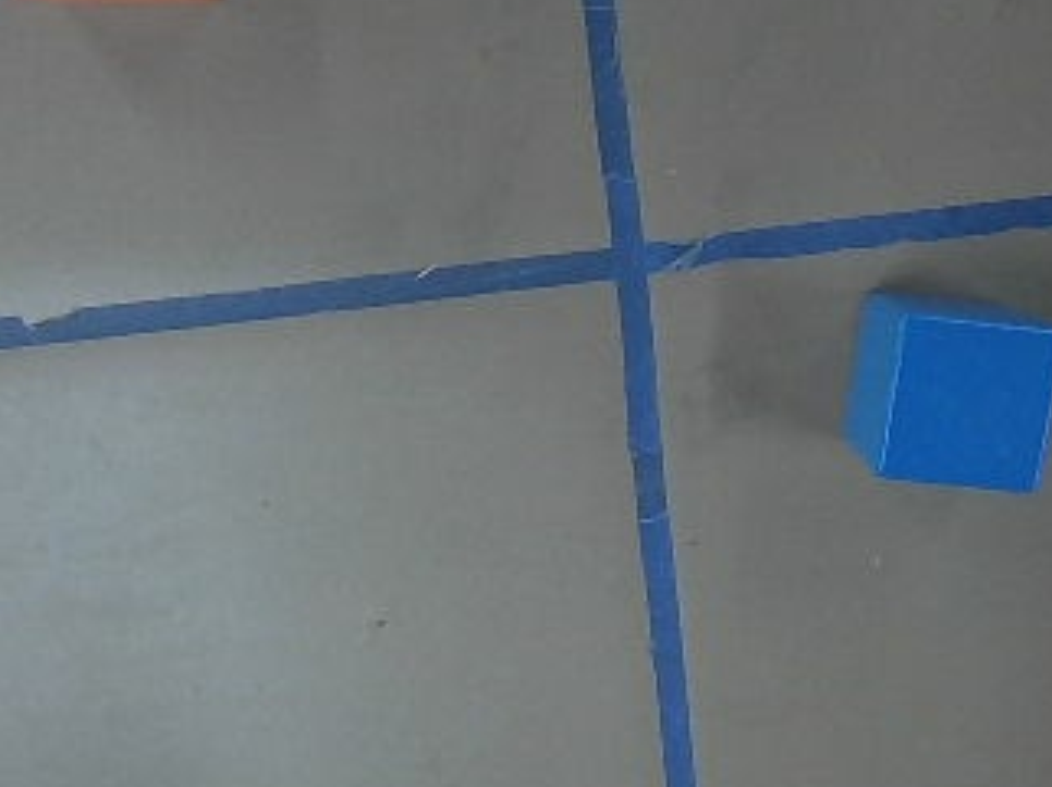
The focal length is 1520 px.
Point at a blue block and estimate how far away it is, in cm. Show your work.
Location: (952, 403)
Opposite edges: (942, 482), (968, 304)
Apparent size = √((968 - 942)² + (482 - 304)²) = 180 px
Real size ≈ 5.3 cm
Distance from the camera = focal length · real size / apparent size = 1520 · 5.3 / 180 = 44.8 cm
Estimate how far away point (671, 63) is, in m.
0.469
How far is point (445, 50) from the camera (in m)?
0.465
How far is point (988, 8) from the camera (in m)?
0.468
